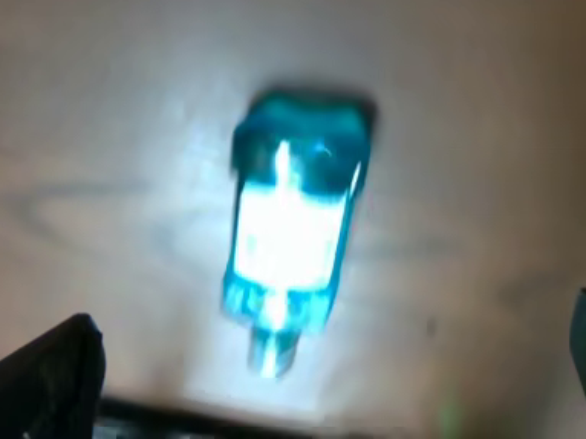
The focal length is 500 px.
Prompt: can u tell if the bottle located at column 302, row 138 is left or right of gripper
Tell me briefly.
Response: Confirmed: left.

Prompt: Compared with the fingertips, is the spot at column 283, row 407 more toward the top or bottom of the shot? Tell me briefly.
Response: The spot at column 283, row 407 is nearer the bottom of the shot than the fingertips.

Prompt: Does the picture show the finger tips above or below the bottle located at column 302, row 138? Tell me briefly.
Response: In the picture, the finger tips are below the bottle located at column 302, row 138.

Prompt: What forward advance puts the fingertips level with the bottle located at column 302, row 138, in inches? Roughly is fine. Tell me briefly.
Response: Roughly 7 inches ahead of the tips.

